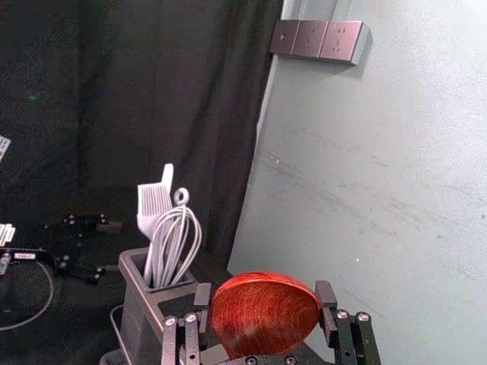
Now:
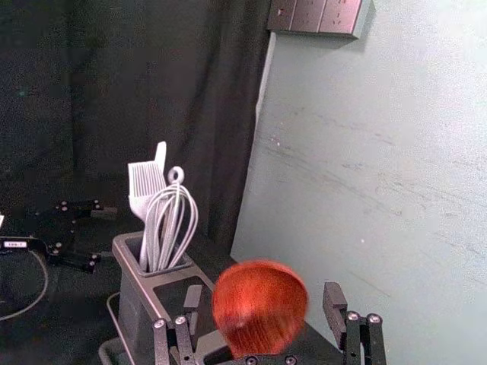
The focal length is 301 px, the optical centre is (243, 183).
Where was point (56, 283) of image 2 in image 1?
[61, 294]
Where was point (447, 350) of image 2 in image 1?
out of view
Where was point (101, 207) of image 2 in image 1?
[107, 222]
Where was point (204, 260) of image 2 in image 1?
[202, 274]
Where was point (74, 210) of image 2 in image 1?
[80, 223]
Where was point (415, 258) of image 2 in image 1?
[407, 279]
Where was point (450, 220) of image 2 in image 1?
[442, 242]
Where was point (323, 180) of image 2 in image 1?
[320, 199]
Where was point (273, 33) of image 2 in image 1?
[275, 56]
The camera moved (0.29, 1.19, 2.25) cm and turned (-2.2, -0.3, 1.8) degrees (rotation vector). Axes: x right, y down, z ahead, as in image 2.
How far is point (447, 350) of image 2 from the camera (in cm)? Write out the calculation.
Match in image 1: out of view, so can't triangulate
Estimated depth ≈ 60.5 cm
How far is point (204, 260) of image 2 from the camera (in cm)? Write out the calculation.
Match in image 1: (202, 274)
Lens distortion: small
Corrected for the turn = (202, 274) rotated by (2.2, 0.3, -1.8) degrees = (207, 263)
Disparity in x = 207 − 204 = 3 px, too small to triangulate
Estimated depth ≈ 59.4 cm
